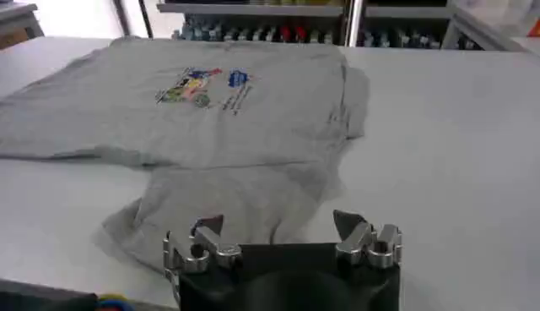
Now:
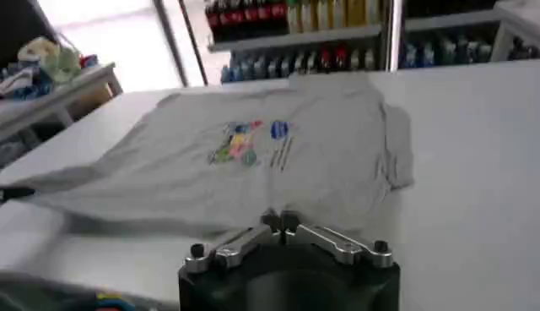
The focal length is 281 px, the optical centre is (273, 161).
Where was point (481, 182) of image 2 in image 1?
[427, 141]
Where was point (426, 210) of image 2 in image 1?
[375, 160]
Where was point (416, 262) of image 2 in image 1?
[362, 205]
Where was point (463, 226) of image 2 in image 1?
[409, 176]
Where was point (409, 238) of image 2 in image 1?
[357, 184]
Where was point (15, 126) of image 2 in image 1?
out of view
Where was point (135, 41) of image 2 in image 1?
out of view
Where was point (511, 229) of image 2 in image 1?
[452, 181]
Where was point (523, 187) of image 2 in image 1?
[463, 148]
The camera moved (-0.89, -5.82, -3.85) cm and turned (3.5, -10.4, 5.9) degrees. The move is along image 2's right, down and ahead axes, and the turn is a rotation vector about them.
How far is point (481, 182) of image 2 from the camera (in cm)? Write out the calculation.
Match in image 1: (427, 141)
Lens distortion: small
Corrected for the turn = (427, 141) rotated by (-3.5, 10.4, -5.9) degrees = (498, 136)
Shift in y = 136 - 182 = -46 px
Pixels from centre = 136 - 161 = -25 px
Depth = (focal length * move down - pixels from centre * move ahead) / shift = (281 * (-5.82) - (-25) * (-3.85)) / (-46) = (-1635.42 - 96.25) / (-46) = -1731.67 / (-46) = 37.6 cm
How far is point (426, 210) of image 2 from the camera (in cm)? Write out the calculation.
Match in image 1: (375, 160)
Lens distortion: small
Corrected for the turn = (375, 160) rotated by (-3.5, 10.4, -5.9) degrees = (438, 164)
Shift in y = 164 - 210 = -46 px
Pixels from centre = 164 - 161 = 3 px
Depth = (focal length * move down - pixels from centre * move ahead) / shift = (281 * (-5.82) - 3 * (-3.85)) / (-46) = (-1635.42 - (-11.55)) / (-46) = -1623.87 / (-46) = 35.3 cm
